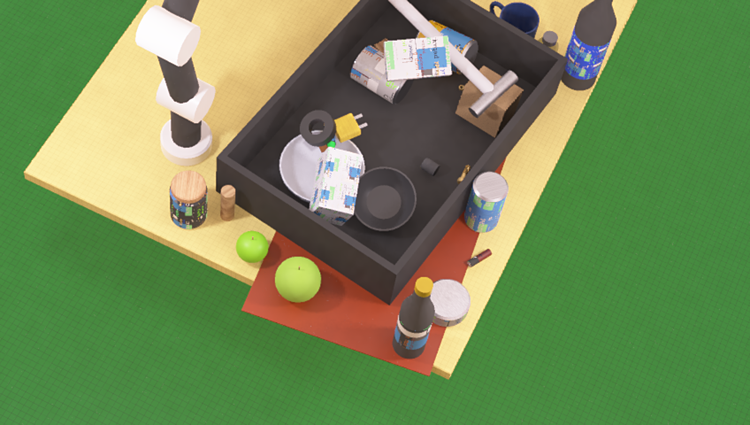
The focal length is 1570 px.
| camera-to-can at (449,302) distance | 285 cm |
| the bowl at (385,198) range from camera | 296 cm |
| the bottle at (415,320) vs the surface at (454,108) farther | the surface at (454,108) |
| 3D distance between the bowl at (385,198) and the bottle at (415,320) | 34 cm |
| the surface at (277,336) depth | 358 cm |
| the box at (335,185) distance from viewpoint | 285 cm |
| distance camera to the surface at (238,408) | 348 cm |
